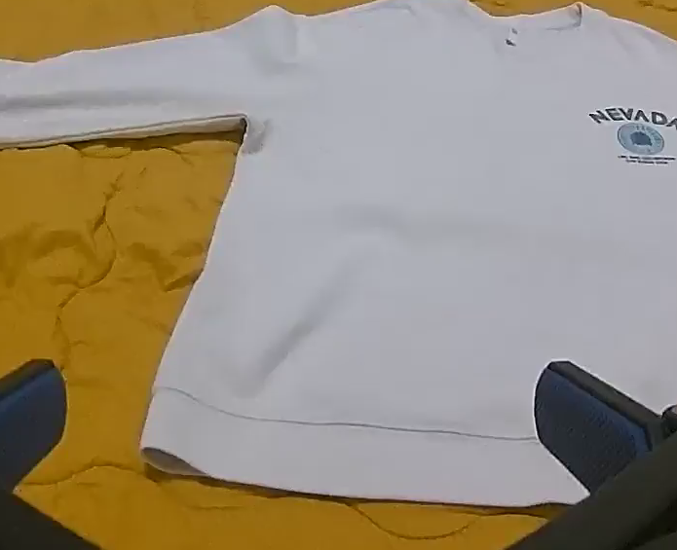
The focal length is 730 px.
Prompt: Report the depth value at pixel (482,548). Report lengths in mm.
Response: 361 mm

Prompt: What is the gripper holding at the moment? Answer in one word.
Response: Nothing

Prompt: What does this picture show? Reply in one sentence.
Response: A white long-sleeved sweatshirt with a small Nevada print on the chest lies spread out on a mustard-yellow quilted cover, with two dark blue gripper fingers at the lower edges.

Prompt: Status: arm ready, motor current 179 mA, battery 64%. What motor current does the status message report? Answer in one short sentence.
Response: The motor current is 179 mA.

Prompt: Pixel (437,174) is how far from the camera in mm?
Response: 571 mm

